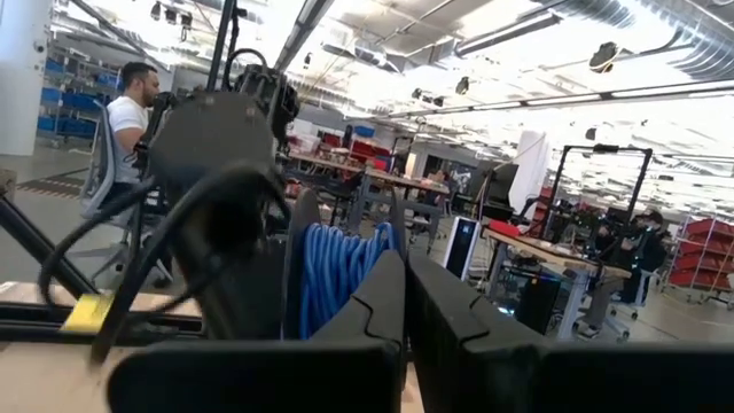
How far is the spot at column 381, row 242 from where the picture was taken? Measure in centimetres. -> about 12.3 cm
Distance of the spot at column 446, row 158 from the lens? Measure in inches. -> about 200.7 in
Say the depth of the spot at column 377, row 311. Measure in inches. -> about 2.6 in
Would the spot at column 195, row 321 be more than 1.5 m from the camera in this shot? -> no
